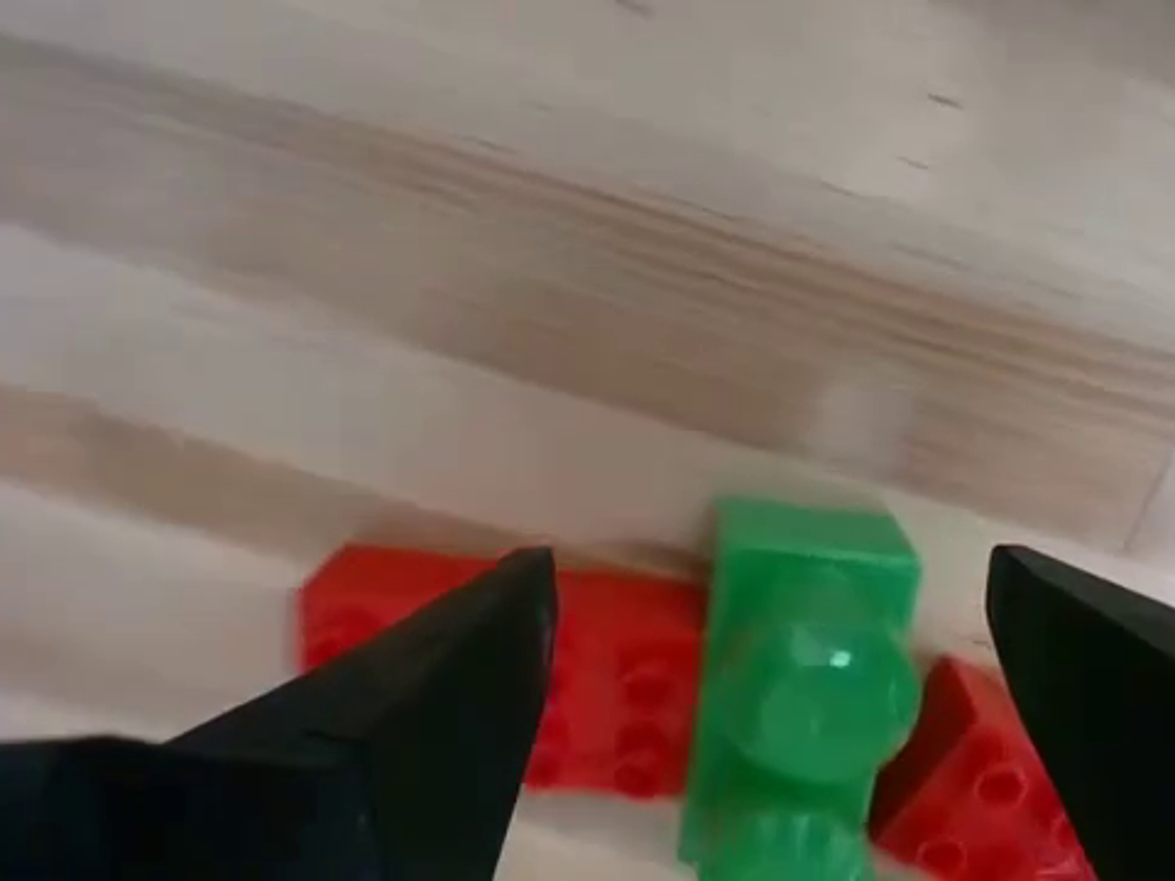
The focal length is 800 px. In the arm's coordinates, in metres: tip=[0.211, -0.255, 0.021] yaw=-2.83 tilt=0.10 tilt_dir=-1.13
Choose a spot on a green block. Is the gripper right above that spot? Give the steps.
Green block: at (809, 666)
Going straight down, the gripper lands at: (773, 526)
Error right in the image ≈ 0.005 m
Error up in the image ≈ -0.015 m
Image right, in the arm's axes = (cos(yaw), sin(yaw)) = (cos(-2.83), sin(-2.83)) = (-0.952, -0.307)
Image up, in the arm's axes = (-sin(yaw), cos(yaw)) = (0.307, -0.952)
Move = error right × image right + error up × image up = 0.005 × (-0.952, -0.307) + (-0.015) × (0.307, -0.952) = (-0.009, 0.013) m
Target = tip + move = (0.211, -0.255) + (-0.009, 0.013) = (0.202, -0.242) m
Distance to move = √((-0.009)² + 0.013²) = 0.016 m
Lined up (within 0.02 m)? 0.016 < 0.02, so yes
